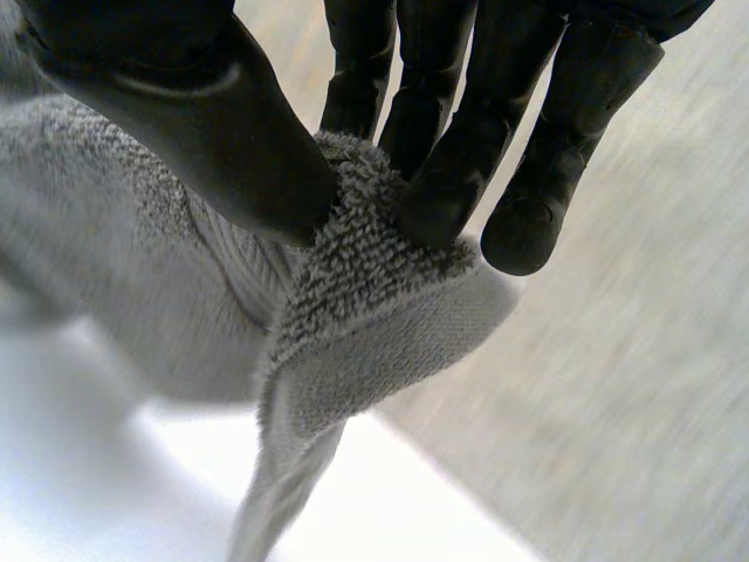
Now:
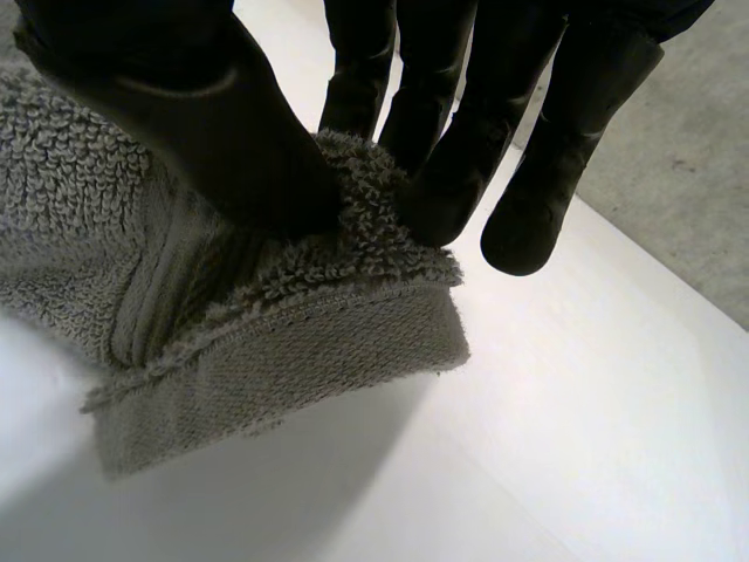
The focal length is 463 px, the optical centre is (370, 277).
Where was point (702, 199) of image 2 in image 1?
[561, 500]
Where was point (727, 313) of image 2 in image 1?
out of view
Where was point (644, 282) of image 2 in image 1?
out of view
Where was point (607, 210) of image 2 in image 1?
[485, 503]
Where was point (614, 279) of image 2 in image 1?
out of view
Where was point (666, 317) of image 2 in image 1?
out of view
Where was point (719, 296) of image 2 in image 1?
out of view
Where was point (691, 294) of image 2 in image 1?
out of view
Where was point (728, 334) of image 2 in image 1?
out of view
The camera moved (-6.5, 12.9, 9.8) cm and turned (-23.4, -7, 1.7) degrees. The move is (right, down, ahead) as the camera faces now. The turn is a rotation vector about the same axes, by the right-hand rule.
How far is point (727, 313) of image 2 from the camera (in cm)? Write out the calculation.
Match in image 1: out of view, so can't triangulate
Depth by eye ~ 60.6 cm
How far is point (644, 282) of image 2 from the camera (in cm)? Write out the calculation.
Match in image 1: out of view, so can't triangulate
Depth by eye ~ 52.4 cm
